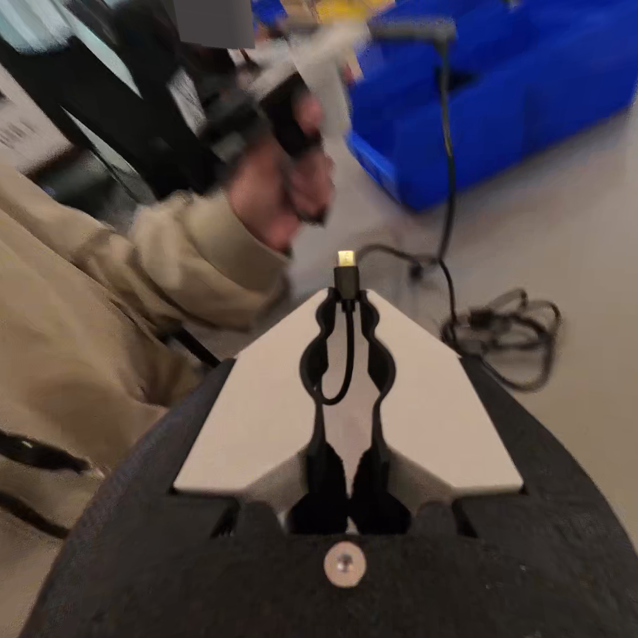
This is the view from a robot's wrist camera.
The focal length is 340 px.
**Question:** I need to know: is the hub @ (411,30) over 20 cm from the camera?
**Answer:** yes

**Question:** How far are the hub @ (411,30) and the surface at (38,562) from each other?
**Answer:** 40.4 cm

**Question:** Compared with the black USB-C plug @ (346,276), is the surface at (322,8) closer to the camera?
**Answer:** no

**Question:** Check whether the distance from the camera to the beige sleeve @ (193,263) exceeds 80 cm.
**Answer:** no

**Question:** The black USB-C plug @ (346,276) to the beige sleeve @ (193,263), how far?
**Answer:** 22.8 cm

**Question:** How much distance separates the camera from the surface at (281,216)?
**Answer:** 32.1 cm

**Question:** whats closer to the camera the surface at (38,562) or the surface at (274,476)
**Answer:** the surface at (274,476)

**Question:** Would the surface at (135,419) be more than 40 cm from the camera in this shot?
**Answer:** no

